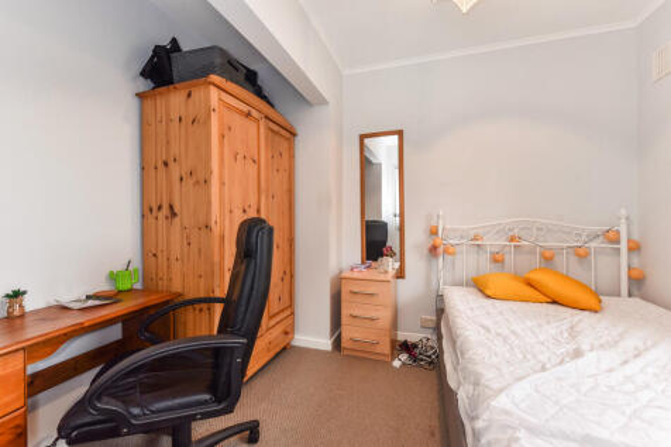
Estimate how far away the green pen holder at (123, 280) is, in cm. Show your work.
Endpoints: (108, 276), (139, 276)
True size: about 19.5 cm
Size in pixels = 139 - 108 = 31 px
Focal length: about 260 px
Distance from the camera = focal length * true size / size in pixels = 260 * 19.5 / 31 = 163.5 cm
